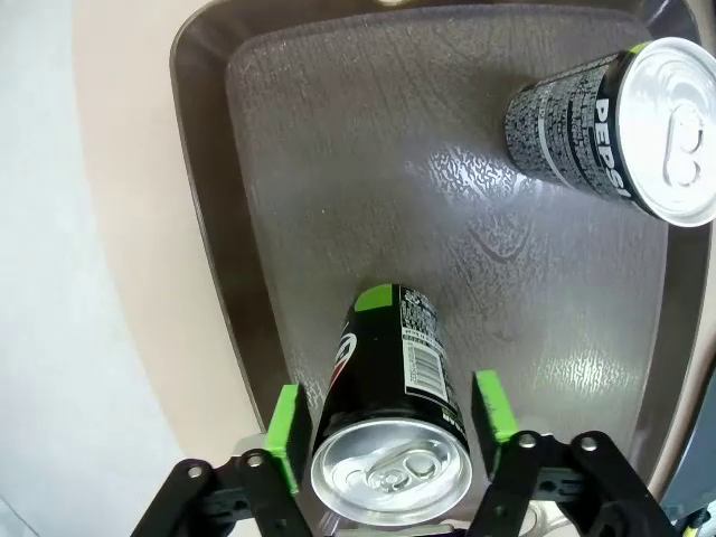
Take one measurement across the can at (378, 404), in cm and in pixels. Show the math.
Physical size ≈ 4.3 cm
Edges: (323, 404), (457, 404)
Size in the image = 457 - 323 = 134 px
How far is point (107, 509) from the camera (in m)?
0.351
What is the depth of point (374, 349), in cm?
14.7
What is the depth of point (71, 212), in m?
0.222
